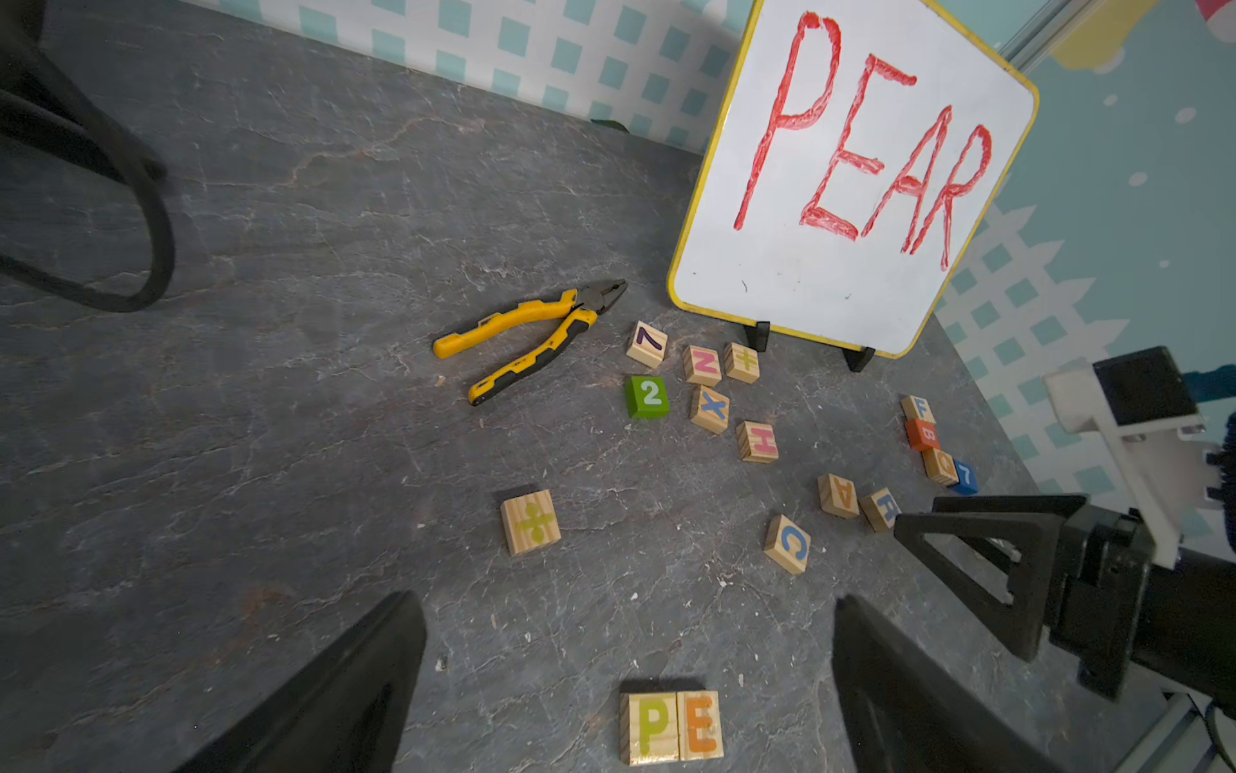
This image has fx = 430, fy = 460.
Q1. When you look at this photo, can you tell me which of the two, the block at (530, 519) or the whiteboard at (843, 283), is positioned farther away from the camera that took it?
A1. the whiteboard

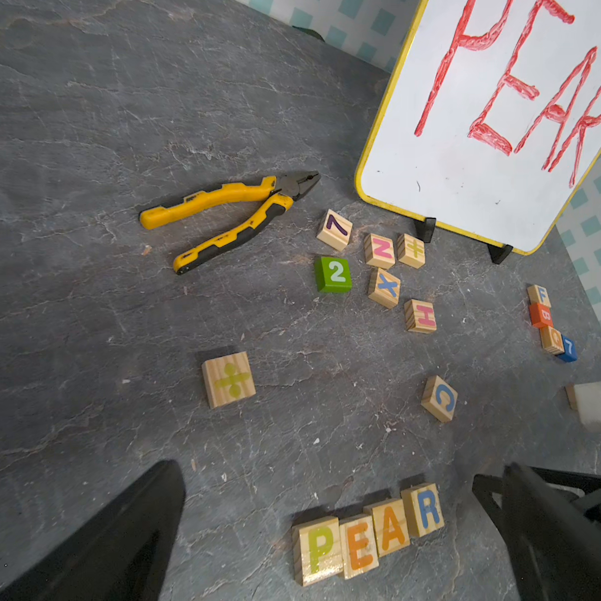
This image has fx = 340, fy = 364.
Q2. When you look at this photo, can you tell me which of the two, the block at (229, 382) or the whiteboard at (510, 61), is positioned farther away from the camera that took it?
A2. the whiteboard

